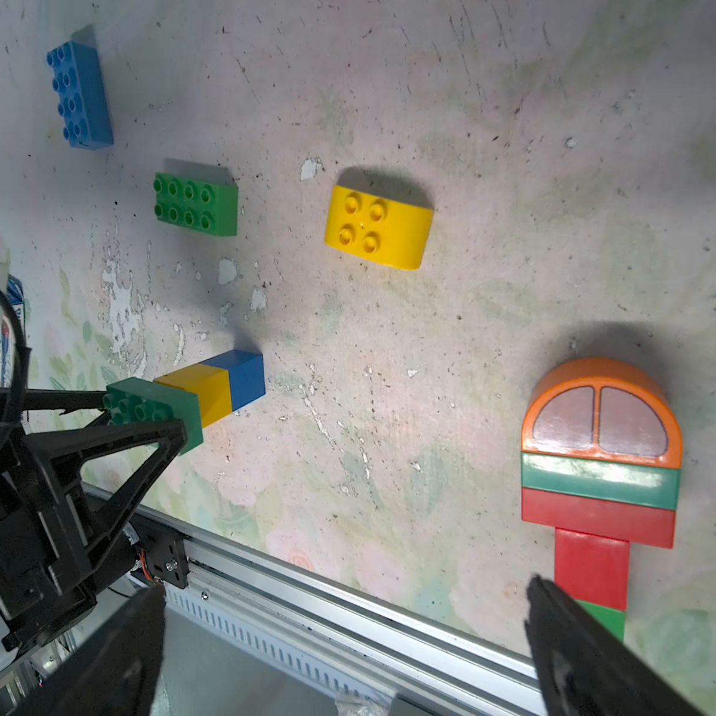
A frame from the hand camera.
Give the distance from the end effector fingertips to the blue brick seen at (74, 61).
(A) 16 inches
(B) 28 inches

A

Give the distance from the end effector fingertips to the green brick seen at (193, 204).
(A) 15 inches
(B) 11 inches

B

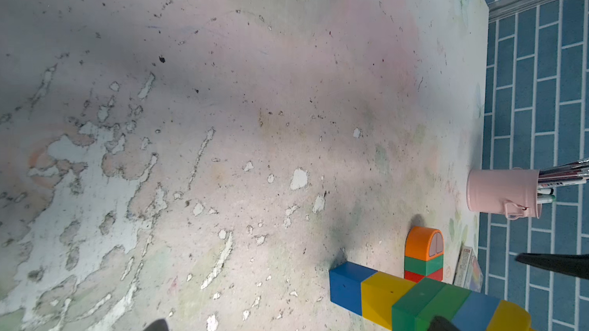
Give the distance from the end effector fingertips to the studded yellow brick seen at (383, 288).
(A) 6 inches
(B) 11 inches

A

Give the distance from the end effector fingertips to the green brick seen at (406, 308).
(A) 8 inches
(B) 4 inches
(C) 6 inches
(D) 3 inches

C

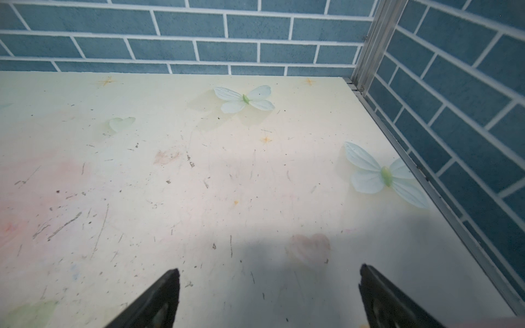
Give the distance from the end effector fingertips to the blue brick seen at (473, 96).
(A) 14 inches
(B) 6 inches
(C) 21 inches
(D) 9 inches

A

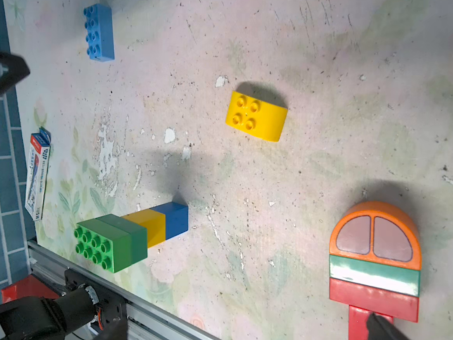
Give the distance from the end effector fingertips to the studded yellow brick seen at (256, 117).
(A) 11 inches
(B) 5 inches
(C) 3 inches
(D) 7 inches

D

